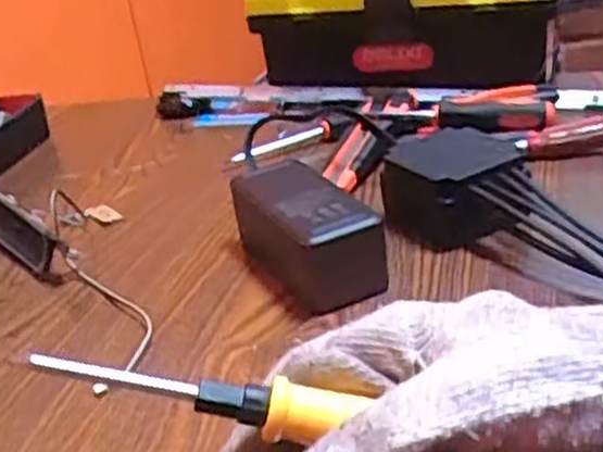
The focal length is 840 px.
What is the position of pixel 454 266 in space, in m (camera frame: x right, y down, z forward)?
(0.097, 0.026, 0.528)

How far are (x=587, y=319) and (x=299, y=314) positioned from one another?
0.257m

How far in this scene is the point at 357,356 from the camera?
10.83 inches

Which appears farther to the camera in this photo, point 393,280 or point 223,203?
point 223,203

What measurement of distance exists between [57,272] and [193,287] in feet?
0.362

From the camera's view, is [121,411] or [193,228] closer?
[121,411]

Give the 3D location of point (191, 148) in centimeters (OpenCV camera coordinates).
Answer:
(-10.3, -7.3, 79.3)

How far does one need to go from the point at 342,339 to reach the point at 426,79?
0.558m

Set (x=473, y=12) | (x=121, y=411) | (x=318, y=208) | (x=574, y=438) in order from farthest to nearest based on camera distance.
1. (x=473, y=12)
2. (x=318, y=208)
3. (x=121, y=411)
4. (x=574, y=438)

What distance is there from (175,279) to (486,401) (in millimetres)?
351

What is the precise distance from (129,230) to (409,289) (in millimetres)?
234

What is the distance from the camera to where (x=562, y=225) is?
0.492m

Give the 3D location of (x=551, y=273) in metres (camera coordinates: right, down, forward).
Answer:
(0.146, 0.028, 0.486)

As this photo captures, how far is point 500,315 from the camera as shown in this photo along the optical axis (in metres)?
0.262

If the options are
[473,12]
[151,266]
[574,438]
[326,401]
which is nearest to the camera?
[574,438]

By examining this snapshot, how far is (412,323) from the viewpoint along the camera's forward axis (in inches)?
10.72

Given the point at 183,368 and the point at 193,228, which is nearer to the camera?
the point at 183,368

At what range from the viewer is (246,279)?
1.813 ft

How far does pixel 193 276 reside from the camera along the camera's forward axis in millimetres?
563

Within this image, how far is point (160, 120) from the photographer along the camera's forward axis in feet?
2.907

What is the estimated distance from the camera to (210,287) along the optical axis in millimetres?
546

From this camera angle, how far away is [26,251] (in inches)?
24.34

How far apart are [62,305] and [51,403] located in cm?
12.1
